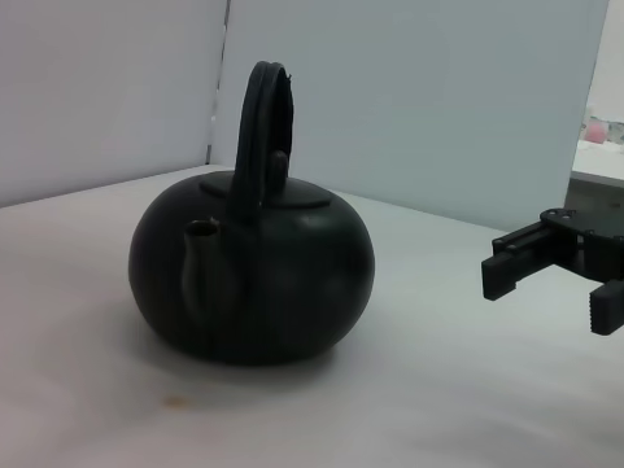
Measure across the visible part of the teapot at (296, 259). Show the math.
Real span ≈ 12.0 cm
Opposite edges: (189, 177), (362, 309)
Span in pixels = √((362 − 189)² + (309 − 177)²) = 218 px
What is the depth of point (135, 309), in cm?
47.1
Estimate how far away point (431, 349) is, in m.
0.479
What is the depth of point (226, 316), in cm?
38.3
